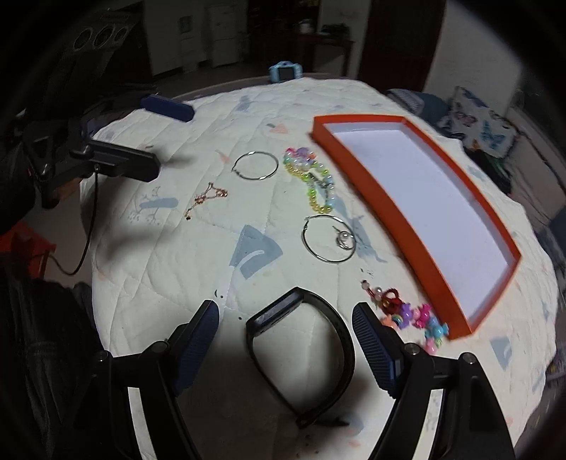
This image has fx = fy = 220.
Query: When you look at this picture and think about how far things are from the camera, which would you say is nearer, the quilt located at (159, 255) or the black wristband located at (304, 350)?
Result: black wristband
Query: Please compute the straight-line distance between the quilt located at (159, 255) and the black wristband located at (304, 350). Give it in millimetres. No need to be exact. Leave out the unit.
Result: 140
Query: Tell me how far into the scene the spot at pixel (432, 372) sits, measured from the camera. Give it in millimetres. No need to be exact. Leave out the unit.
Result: 55
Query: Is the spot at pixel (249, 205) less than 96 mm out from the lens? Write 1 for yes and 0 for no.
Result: 0
